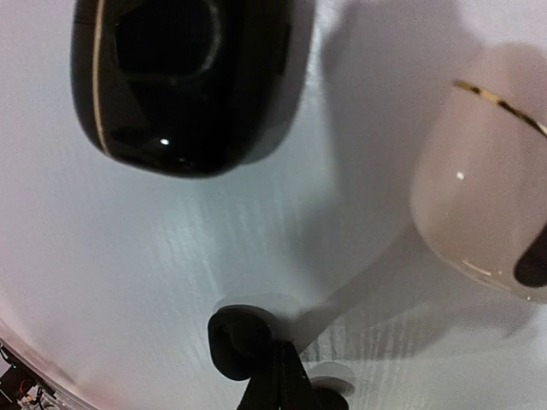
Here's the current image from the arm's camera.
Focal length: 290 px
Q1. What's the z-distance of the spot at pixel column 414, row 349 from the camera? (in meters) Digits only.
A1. 0.078

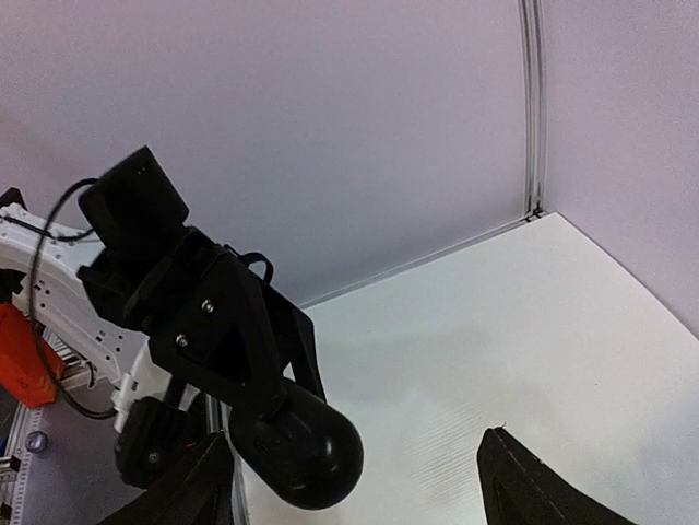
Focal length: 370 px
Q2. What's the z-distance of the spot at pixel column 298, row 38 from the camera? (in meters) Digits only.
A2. 0.465

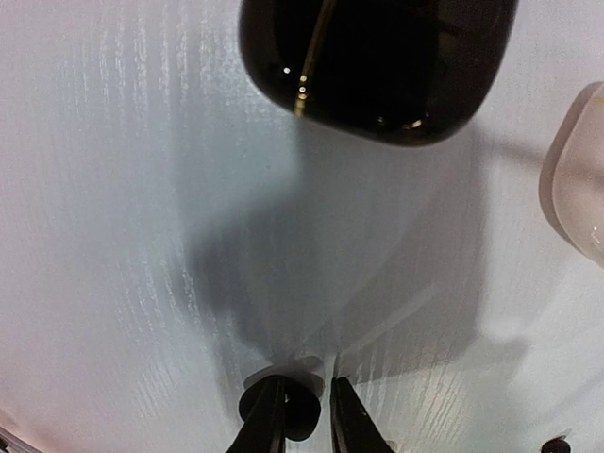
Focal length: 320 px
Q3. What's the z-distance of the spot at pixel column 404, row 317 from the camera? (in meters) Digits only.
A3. 0.083

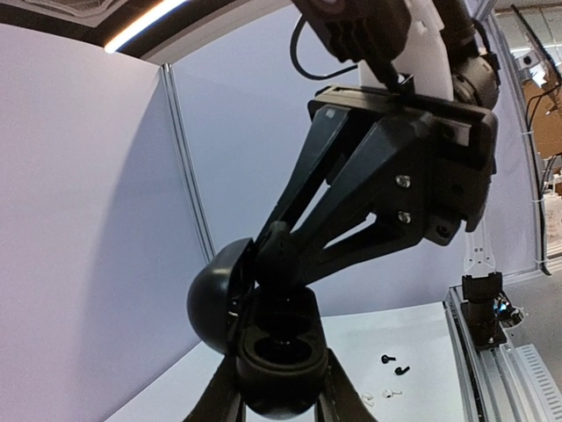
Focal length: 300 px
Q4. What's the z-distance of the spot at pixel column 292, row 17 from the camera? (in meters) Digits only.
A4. 0.779

